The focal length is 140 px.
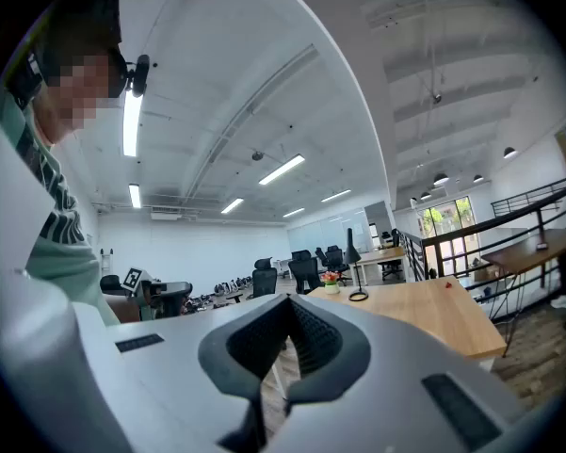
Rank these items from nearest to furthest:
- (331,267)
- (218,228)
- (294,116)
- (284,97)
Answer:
(284,97) < (294,116) < (331,267) < (218,228)

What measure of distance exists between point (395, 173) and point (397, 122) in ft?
6.179

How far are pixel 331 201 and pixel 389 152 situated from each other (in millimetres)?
5019

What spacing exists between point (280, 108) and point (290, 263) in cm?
281.6

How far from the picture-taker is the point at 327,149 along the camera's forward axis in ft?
11.893

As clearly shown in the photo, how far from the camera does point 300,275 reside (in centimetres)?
234.9

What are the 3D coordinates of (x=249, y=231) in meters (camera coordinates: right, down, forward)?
(-1.630, 0.224, 6.783)

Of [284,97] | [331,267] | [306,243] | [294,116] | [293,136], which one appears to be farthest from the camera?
[306,243]

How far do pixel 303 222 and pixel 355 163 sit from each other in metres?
3.689

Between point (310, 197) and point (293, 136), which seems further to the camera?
point (310, 197)

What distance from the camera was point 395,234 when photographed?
109.11 inches

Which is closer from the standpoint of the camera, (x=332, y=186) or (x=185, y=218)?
(x=185, y=218)

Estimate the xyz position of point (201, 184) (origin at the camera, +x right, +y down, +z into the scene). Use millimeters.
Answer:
(-2369, -1221, 3764)

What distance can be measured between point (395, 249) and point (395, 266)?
1030 mm

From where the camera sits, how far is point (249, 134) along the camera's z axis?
270.6 cm

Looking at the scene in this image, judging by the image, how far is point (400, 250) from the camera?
212.2cm

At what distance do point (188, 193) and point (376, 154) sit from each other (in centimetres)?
612.1

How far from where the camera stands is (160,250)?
4.003 meters

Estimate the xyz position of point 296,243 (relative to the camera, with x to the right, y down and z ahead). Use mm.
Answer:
(683, 883, 7351)

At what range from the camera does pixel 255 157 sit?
2.332 meters

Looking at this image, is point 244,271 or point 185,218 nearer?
point 185,218

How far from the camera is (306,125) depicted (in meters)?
2.719

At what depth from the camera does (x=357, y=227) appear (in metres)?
5.637
